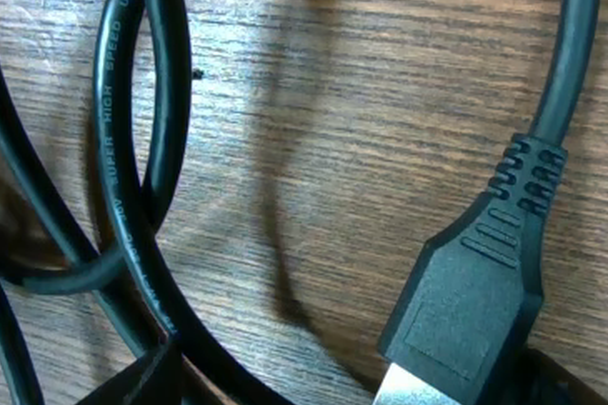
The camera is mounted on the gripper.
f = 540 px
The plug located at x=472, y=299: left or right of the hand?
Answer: Right
